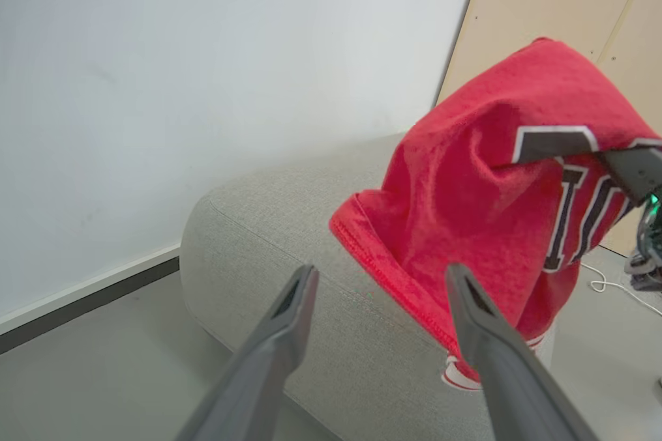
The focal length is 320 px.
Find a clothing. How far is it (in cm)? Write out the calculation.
Position in the image: (499, 200)
Endpoints: (403, 307), (615, 88)
Size in the image = sqrt((615 - 403)^2 + (307 - 88)^2) = 305 px
Physical size ≈ 15.8 cm
Depth = focal length * physical size / size in the image = 320 * 15.8 / 305 = 16.6 cm
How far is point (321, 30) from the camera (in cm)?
77.4
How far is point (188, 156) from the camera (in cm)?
65.1
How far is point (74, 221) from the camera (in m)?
0.52
